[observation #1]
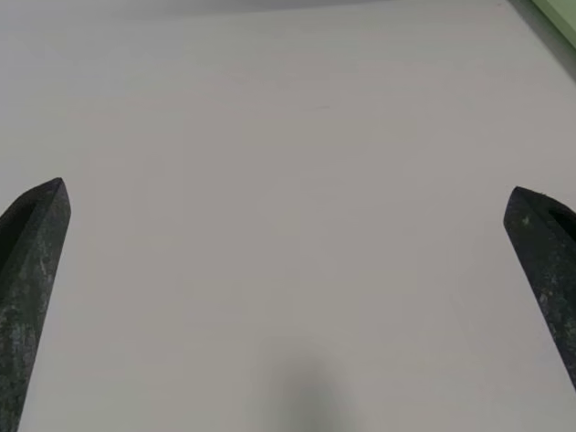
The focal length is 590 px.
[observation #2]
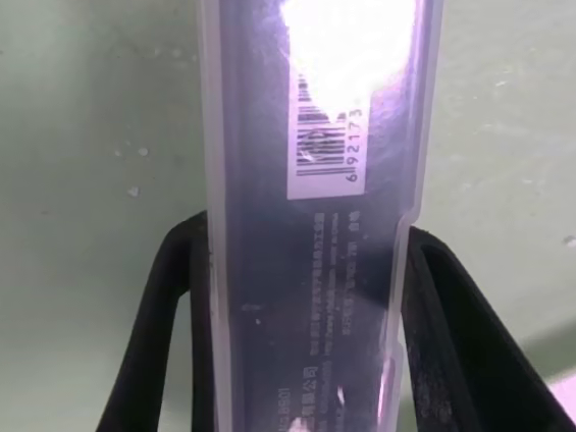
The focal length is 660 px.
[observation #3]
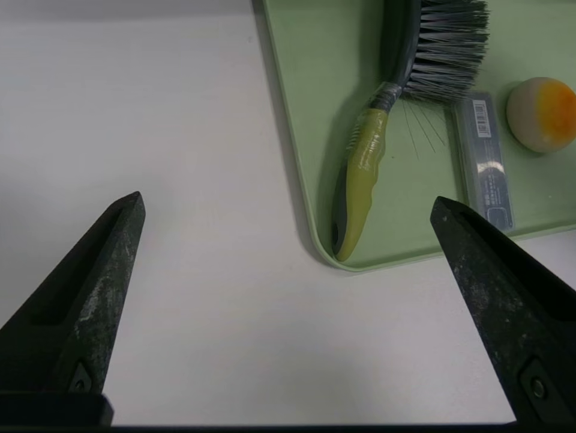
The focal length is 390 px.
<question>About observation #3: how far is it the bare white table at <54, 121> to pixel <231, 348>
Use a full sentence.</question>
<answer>Measured in 3D, the distance from the bare white table at <54, 121> to pixel <231, 348> is 206 millimeters.</answer>
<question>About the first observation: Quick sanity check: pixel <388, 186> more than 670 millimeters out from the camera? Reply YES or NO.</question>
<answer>NO</answer>
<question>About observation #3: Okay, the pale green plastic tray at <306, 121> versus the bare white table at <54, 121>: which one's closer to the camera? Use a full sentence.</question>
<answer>Weighing the pale green plastic tray at <306, 121> against the bare white table at <54, 121> for camera distance, the nearer is the bare white table.</answer>
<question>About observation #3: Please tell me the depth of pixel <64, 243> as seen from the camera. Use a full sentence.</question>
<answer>The distance from the camera to pixel <64, 243> is 252 millimeters.</answer>
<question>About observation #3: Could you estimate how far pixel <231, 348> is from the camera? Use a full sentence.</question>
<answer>As far as I can tell, pixel <231, 348> is 272 millimeters from the camera.</answer>
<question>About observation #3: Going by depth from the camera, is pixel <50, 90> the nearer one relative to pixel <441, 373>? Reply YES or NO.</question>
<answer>YES</answer>
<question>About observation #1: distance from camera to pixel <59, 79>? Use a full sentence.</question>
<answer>The range from the camera to pixel <59, 79> is 362 millimeters.</answer>
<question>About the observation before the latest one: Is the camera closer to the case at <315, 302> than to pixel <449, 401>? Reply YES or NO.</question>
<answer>NO</answer>
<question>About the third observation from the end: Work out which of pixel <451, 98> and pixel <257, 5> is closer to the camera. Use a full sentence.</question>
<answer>Pixel <451, 98> and pixel <257, 5> differ in depth, and the closer of them is pixel <451, 98>.</answer>
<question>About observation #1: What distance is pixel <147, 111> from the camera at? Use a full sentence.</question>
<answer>Pixel <147, 111> has a depth from the camera of 329 millimeters.</answer>
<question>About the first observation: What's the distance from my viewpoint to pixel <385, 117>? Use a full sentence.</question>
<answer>In camera coordinates, pixel <385, 117> has a depth of 311 millimeters.</answer>
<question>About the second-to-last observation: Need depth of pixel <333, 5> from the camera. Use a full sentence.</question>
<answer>As far as I can tell, pixel <333, 5> is 113 millimeters from the camera.</answer>
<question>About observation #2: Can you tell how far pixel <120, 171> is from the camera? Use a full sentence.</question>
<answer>From the lens, pixel <120, 171> is about 158 millimeters away.</answer>
